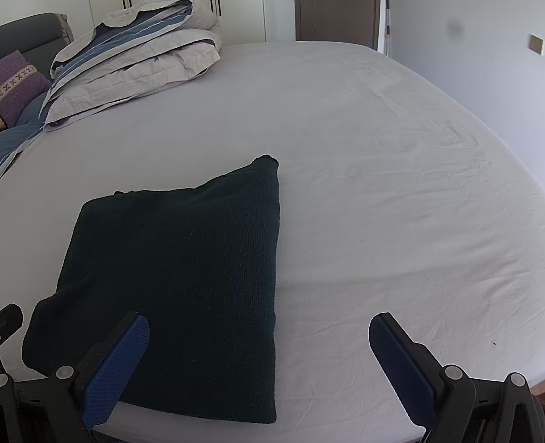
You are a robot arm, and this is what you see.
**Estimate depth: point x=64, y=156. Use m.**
Approximately 0.500 metres.

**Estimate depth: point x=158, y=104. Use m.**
Approximately 0.636 metres.

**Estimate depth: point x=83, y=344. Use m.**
Approximately 0.168 metres.

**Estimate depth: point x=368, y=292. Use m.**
Approximately 0.241 metres.

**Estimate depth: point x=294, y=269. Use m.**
Approximately 0.264 metres.

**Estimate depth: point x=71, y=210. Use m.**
Approximately 0.349 metres.

